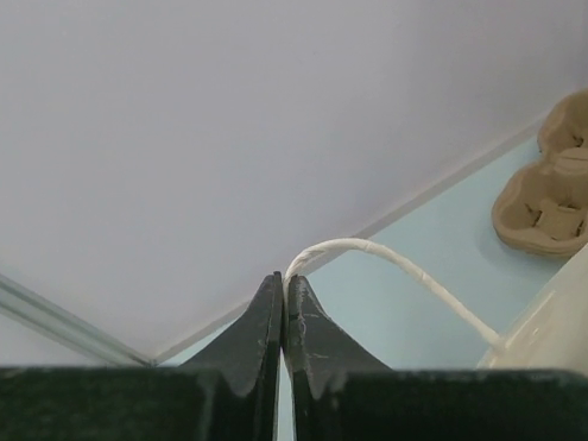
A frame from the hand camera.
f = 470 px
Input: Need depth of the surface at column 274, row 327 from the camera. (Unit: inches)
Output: 3.9 inches
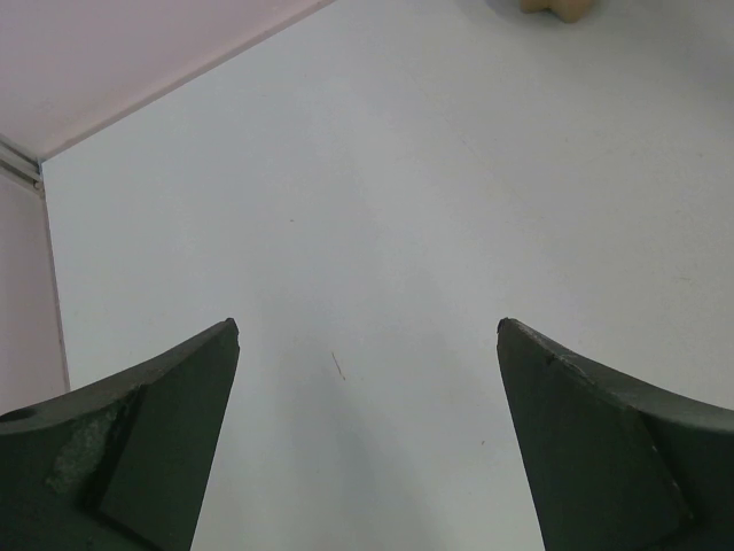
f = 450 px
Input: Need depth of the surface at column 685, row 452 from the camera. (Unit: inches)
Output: 2.4 inches
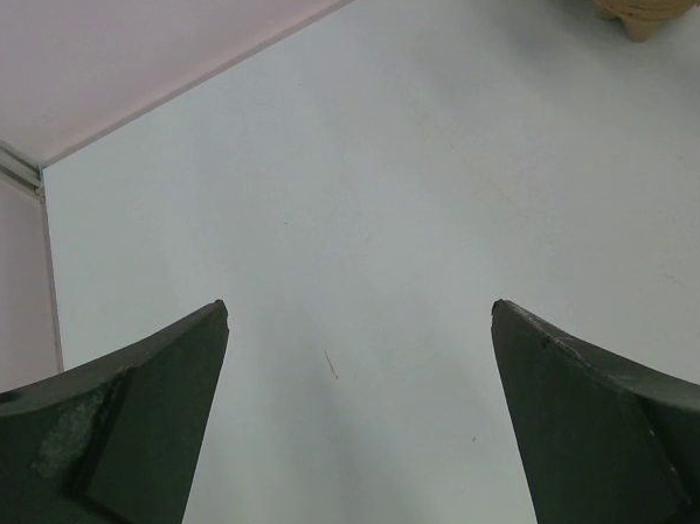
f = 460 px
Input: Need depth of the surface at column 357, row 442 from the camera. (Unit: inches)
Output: 13.7 inches
